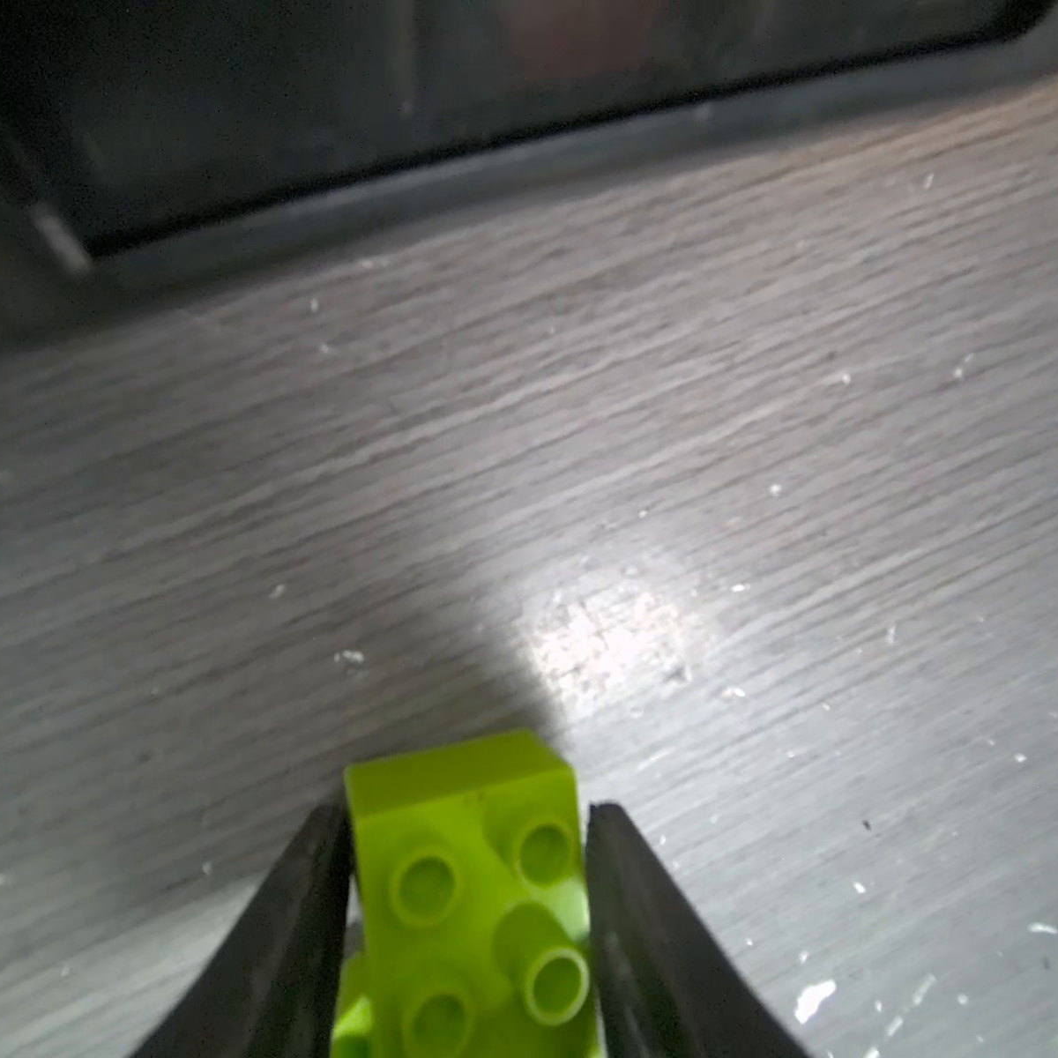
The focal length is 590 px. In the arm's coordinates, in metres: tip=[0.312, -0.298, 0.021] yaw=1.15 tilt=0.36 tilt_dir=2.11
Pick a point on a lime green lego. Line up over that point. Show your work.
Lime green lego: at (464, 879)
Where the gripper would land: (454, 849)
Offset right in the image ≈ -0.002 m
Offset up in the image ≈ 0.007 m (as if seen from straight overhead; perspective puts the point's pixel below the landing spot)
Image right, in the arm's axes = (cos(yaw), sin(yaw)) = (cos(1.15), sin(1.15)) = (0.408, 0.913)
Image up, in the arm's axes = (-sin(yaw), cos(yaw)) = (-0.913, 0.408)
Move = offset right × image right + offset up × image up = -0.002 × (0.408, 0.913) + 0.007 × (-0.913, 0.408) = (-0.007, 0.001) m
Target = tip + move = (0.312, -0.298) + (-0.007, 0.001) = (0.305, -0.297) m
Distance to move = √((-0.007)² + 0.001²) = 0.007 m
Lined up to begin with (within 0.02 m)? 0.007 < 0.02, so yes
